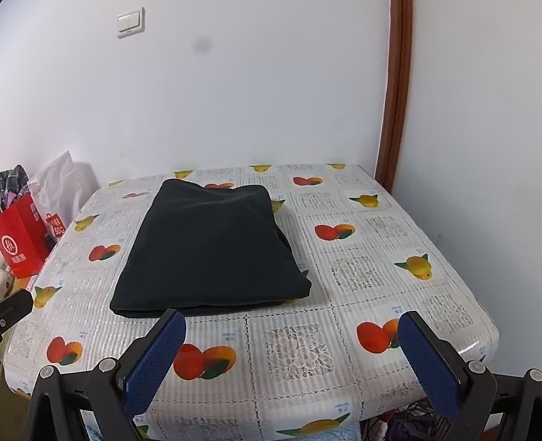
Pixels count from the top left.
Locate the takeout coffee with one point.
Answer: no takeout coffee in this image
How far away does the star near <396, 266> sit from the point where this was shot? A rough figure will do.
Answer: no star visible
In this photo, does point <194, 199> lie less than 10 inches from the point the shot was taken from? Yes or no?
Answer: no
Where along the depth axis is point <467, 367>, counting from the camera? A rough figure will do.
Answer: roughly 2 inches
What's the distance from my viewpoint to the garment near <209, 248>? A rough figure will do.
Answer: roughly 14 inches
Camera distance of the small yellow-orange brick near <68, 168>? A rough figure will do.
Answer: not visible
